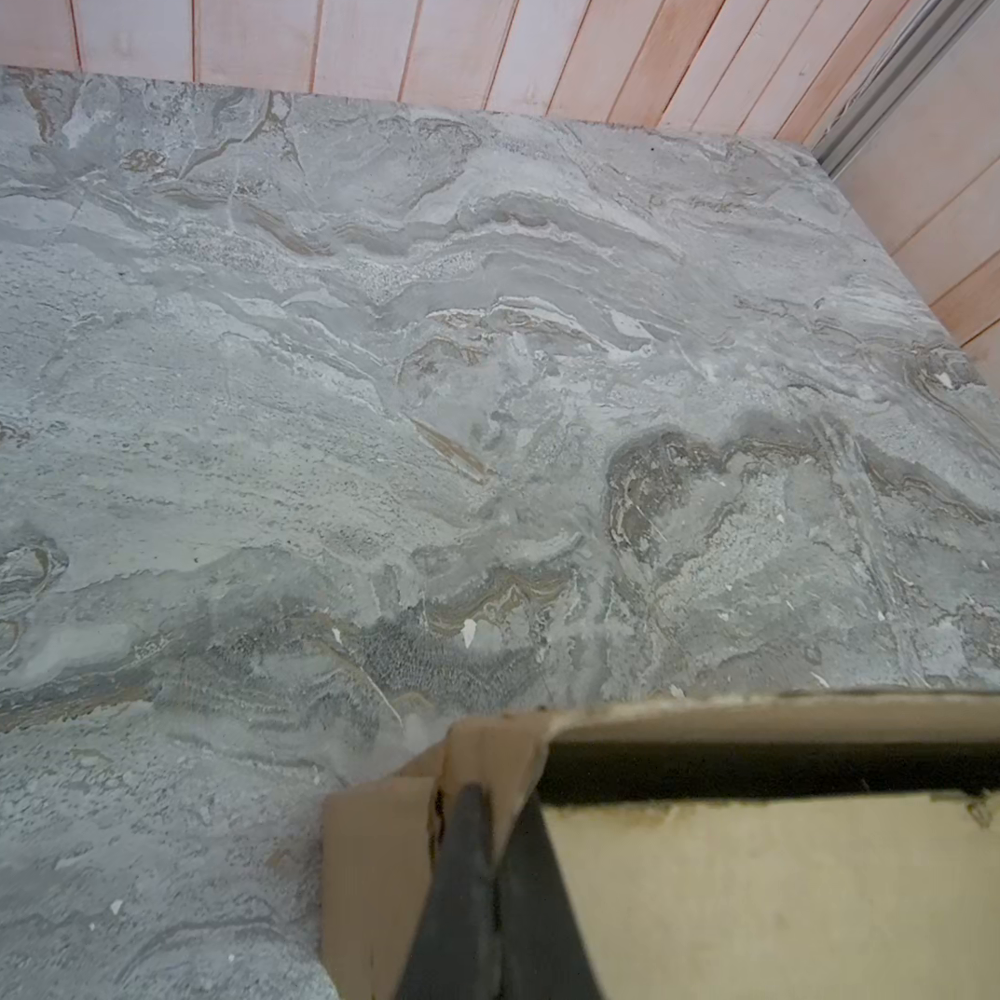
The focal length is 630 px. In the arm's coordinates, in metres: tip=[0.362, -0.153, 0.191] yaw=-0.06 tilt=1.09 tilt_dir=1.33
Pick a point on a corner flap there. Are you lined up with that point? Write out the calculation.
Corner flap there: pixel (503, 811)
Where the gripper would land, going straight down: (326, 875)
Gap right in the picture ~ -0.002 m
Gap up in the picture ~ 0.000 m
Picture right, in the arm's axes = (cos(yaw), sin(yaw)) = (cos(-0.06), sin(-0.06)) = (0.998, -0.060)
Picture up, in the arm's axes = (-sin(yaw), cos(yaw)) = (0.060, 0.998)
Move = gap right * picture right + gap up * picture up = -0.002 * (0.998, -0.060) + 0.000 * (0.060, 0.998) = (-0.002, 0.000) m
New position = tip + move = (0.362, -0.153) + (-0.002, 0.000) = (0.360, -0.153) m
Distance to move = sqrt((-0.002)**2 + 0.000**2) = 0.002 m
Lined up (within 0.02 m)? 0.002 < 0.02, so yes
